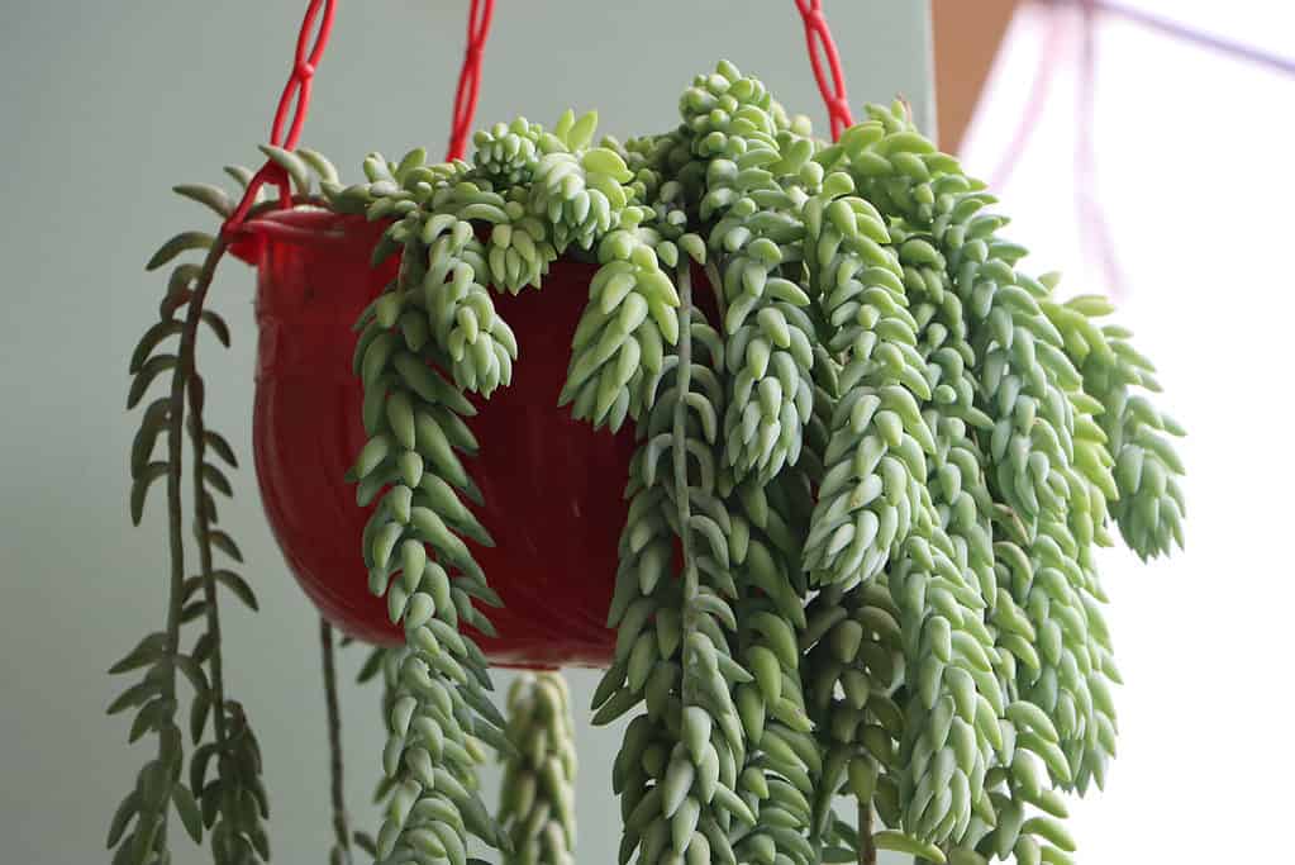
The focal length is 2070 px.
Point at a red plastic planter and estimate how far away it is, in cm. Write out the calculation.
Position in the image: (512, 464)
Edges: (236, 250), (613, 635)
Span in pixels = √((613 - 236)² + (635 - 250)²) = 539 px
Physical span ≈ 16.0 cm
Distance from the camera = focal length · physical span / span in pixels = 2070 · 16.0 / 539 = 61.4 cm
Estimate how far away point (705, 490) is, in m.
0.548
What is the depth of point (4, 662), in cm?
80.8
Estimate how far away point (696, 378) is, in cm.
55.8
